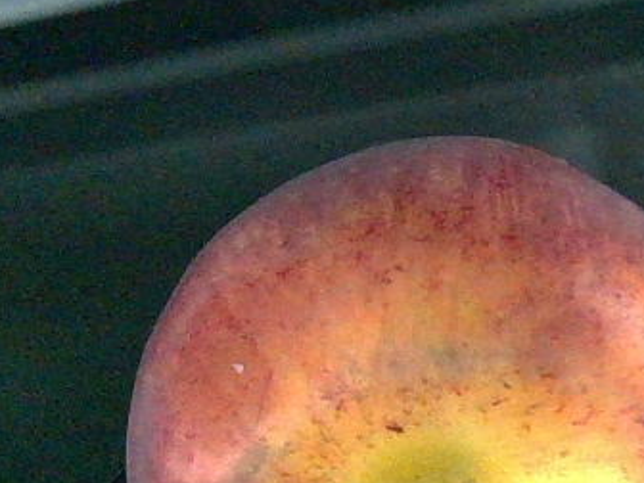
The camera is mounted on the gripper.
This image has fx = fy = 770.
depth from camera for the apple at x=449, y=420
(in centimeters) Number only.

6.5

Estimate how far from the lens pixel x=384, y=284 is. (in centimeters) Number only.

6.7

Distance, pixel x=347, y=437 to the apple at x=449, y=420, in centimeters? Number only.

0.9

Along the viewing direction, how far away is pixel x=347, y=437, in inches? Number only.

2.6

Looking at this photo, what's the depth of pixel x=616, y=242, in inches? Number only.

2.7

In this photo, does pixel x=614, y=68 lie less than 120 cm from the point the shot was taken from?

yes

